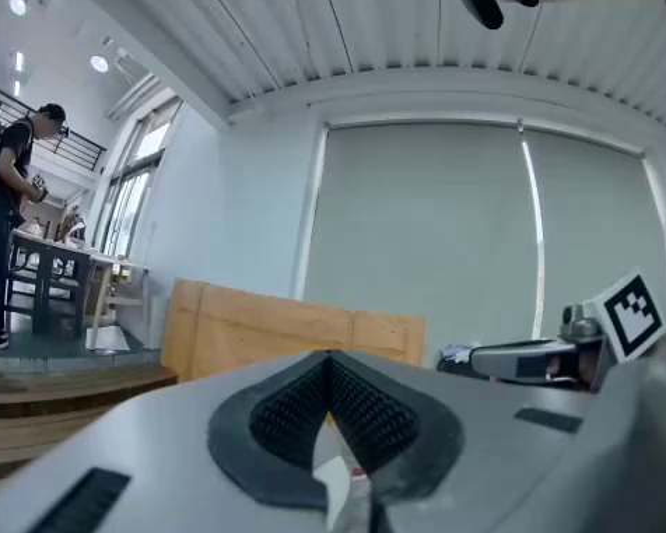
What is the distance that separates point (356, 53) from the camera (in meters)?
1.208

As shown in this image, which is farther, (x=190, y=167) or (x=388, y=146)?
(x=190, y=167)

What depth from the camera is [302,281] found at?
5.152 ft

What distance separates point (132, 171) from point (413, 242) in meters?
5.447

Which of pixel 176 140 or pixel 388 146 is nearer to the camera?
pixel 388 146

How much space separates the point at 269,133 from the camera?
1701 millimetres

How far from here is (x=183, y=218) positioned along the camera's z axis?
1865 mm

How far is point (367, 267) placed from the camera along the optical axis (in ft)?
4.859

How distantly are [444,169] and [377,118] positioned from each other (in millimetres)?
744

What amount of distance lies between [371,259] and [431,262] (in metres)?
0.416

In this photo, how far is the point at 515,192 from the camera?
4.099 feet

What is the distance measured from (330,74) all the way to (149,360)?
3.051 metres

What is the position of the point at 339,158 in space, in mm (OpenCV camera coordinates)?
(60, -925, 1662)

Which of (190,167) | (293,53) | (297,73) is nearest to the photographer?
(293,53)

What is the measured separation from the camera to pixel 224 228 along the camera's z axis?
1.667m

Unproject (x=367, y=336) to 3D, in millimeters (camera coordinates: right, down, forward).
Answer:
(198, 406, 1198)

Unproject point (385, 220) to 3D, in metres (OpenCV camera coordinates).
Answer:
(0.386, -0.334, 1.492)

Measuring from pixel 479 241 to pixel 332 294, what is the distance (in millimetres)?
1106

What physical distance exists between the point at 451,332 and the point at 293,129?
2048 mm

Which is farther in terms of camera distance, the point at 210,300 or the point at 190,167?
the point at 190,167

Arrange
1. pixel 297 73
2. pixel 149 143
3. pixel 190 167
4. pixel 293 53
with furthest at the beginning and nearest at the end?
pixel 149 143 → pixel 190 167 → pixel 297 73 → pixel 293 53

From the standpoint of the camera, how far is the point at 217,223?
1.702 metres

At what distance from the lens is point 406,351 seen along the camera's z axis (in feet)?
3.713
